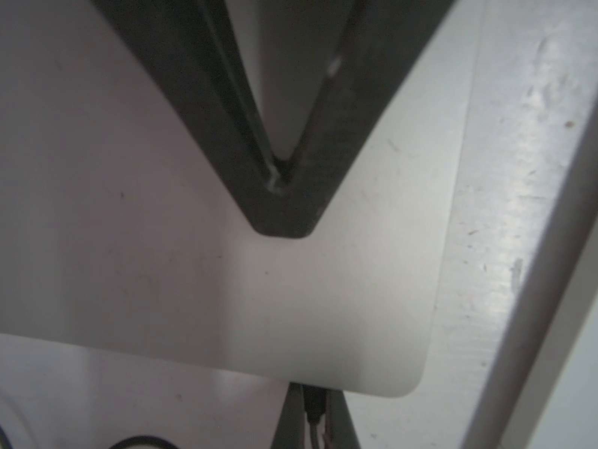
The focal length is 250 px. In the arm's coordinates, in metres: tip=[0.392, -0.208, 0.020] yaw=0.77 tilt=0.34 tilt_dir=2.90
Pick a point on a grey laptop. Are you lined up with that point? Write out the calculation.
Grey laptop: at (156, 194)
Spot straight below the gripper: (297, 373)
Offset right in the image ≈ -0.048 m
Offset up in the image ≈ 0.064 m
Image right, in the arm's axes = (cos(yaw), sin(yaw)) = (cos(0.77), sin(0.77)) = (0.718, 0.696)
Image up, in the arm's axes = (-sin(yaw), cos(yaw)) = (-0.696, 0.718)
Move = offset right × image right + offset up × image up = -0.048 × (0.718, 0.696) + 0.064 × (-0.696, 0.718) = (-0.079, 0.013) m
Goal = tip + move = (0.392, -0.208) + (-0.079, 0.013) = (0.313, -0.195) m
Length of the move = √((-0.079)² + 0.013²) = 0.080 m
Lined up (within 0.02 m)? 0.080 ≥ 0.02, so no
